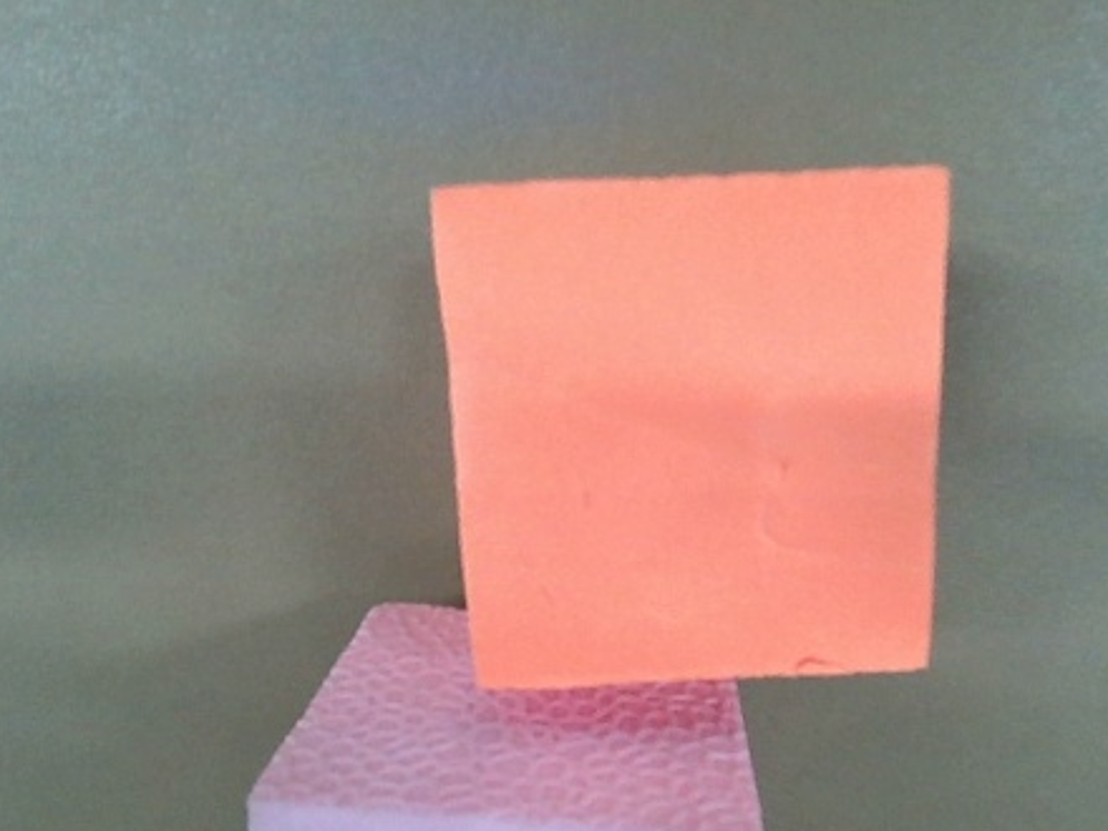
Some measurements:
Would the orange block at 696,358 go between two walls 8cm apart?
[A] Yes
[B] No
A
